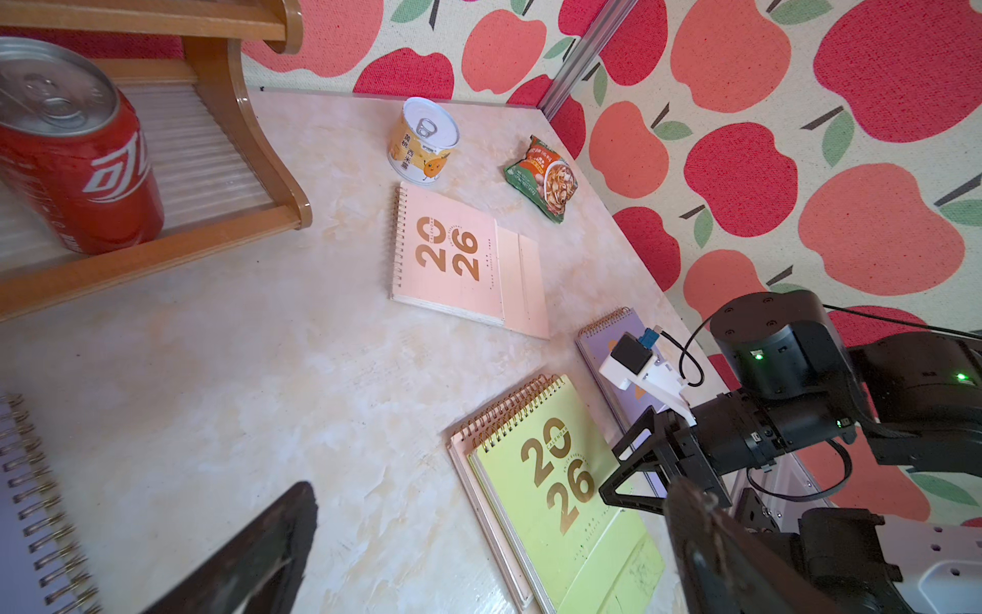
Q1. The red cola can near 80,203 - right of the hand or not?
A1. no

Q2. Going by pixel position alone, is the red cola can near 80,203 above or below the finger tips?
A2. above

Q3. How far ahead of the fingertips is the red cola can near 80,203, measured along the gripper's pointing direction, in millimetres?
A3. 134 mm

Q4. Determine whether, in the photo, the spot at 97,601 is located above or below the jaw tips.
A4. below

